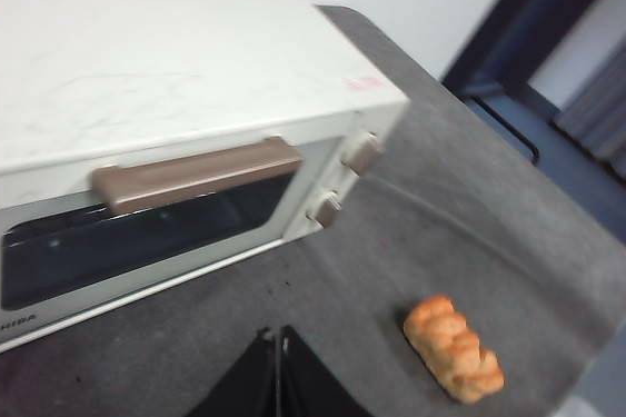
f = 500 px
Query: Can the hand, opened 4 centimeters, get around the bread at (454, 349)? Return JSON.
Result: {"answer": false}
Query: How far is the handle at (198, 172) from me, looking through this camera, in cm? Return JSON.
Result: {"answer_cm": 28.4}
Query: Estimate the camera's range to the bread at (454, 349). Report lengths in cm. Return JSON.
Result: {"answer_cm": 48.2}
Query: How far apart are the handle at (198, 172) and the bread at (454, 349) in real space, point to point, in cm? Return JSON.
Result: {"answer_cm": 32.6}
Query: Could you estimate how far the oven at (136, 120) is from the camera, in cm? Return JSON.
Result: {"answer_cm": 27.8}
